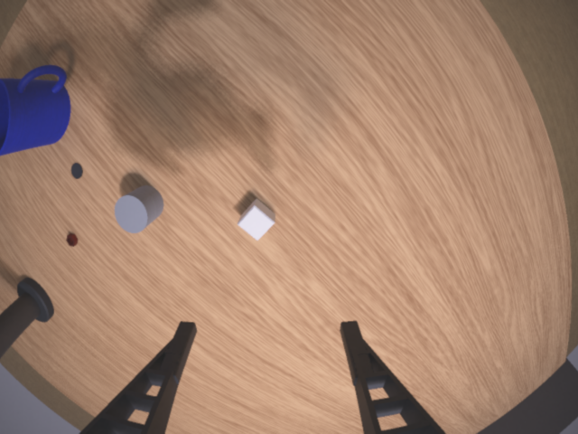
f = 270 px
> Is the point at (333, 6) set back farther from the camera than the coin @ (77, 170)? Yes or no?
No.
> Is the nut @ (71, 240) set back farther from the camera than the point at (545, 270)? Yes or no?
No.
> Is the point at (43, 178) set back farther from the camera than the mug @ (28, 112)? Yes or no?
Yes.
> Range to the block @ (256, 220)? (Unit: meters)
0.264
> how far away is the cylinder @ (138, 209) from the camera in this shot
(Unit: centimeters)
24.0
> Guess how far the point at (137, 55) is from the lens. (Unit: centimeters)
22.5
